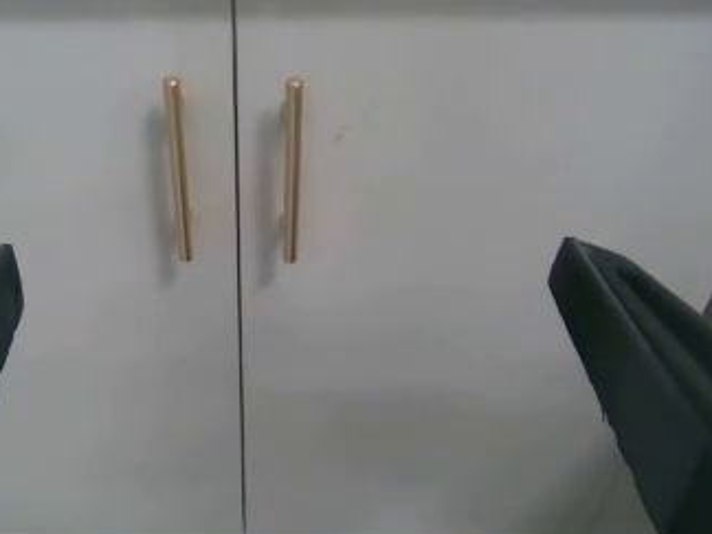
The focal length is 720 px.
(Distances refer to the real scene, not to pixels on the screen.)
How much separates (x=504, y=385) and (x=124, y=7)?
481mm

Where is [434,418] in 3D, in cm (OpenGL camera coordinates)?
(7.3, -15.2, -72.3)

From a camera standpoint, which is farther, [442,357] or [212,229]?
[442,357]

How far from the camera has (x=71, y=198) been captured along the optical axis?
51.0cm

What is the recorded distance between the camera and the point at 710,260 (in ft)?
2.093

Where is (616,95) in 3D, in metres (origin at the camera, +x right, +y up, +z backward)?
(0.174, 0.117, -0.526)

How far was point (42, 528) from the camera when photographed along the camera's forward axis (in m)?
0.764

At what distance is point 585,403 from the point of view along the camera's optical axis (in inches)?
28.91

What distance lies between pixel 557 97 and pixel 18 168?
1.259 ft

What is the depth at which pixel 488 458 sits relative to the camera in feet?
2.539

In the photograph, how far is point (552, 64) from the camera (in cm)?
50.4

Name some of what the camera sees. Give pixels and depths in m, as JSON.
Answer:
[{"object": "cabinet doors", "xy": [240, 313], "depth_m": 0.604}]

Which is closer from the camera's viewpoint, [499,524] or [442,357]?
[442,357]

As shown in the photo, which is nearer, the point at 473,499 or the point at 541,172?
the point at 541,172

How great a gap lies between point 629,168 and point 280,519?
526mm

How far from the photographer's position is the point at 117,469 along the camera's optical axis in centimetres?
71.4

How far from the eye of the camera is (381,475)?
77.4 centimetres

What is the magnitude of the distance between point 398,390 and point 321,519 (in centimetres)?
23.2
